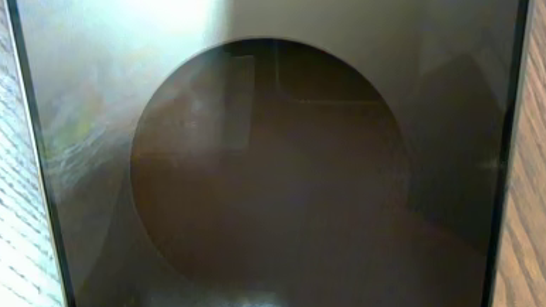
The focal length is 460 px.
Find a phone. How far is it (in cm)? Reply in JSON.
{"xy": [273, 79], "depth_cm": 7.5}
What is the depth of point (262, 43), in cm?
7.4
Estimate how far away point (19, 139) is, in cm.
16.4
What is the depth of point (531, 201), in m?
0.258
